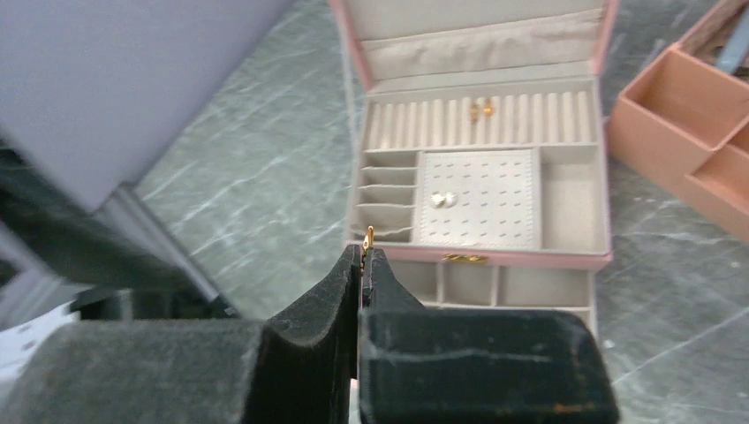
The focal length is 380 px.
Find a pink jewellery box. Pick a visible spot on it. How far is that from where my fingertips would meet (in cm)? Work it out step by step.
Where the fingertips would meet: pixel (366, 258), depth ≈ 14.9 cm
Pink jewellery box: pixel (480, 196), depth ≈ 34.9 cm
Ahead = object depth - fingertip depth = 34.9 - 14.9 = 20.0 cm
Right of the fingertips ≈ 9.6 cm
Down from the fingertips ≈ -3.1 cm
Straight-line distance = √(ahead² + right² + down²) = √(20.0² + 9.6² + (-3.1)²) = 22.4 cm
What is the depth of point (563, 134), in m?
0.355
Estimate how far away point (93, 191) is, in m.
0.576
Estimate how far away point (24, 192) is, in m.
0.148
